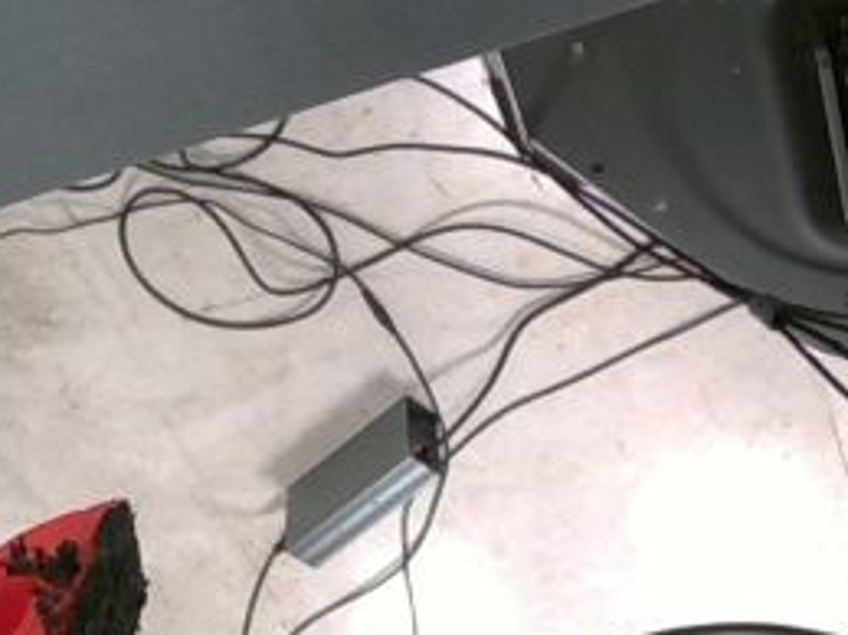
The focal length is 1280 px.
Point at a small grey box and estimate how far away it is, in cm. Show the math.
Position in the image: (387, 463)
Edges: (287, 538), (436, 426)
Size in pixels = √((436 − 287)² + (538 − 426)²) = 186 px
Actual size ≈ 23.5 cm
Depth = focal length × actual size / size in pixels = 1280 × 23.5 / 186 = 161.7 cm
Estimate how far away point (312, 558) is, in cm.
157.2
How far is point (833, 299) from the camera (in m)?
1.07
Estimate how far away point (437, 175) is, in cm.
138.5
